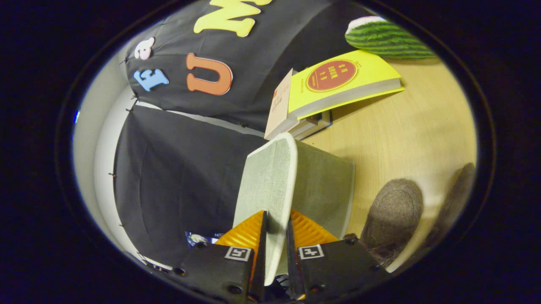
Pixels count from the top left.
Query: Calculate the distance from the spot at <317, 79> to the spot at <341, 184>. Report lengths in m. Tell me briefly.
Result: The estimated distance from the spot at <341, 184> to the spot at <317, 79> is 0.271 m.
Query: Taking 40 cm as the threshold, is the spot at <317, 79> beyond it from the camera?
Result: No
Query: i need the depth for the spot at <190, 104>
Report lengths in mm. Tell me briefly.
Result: The spot at <190, 104> has a depth from the camera of 775 mm.
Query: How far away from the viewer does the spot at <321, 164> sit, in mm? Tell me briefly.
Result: The spot at <321, 164> sits 169 mm from the camera.
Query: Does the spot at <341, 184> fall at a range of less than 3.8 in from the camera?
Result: No
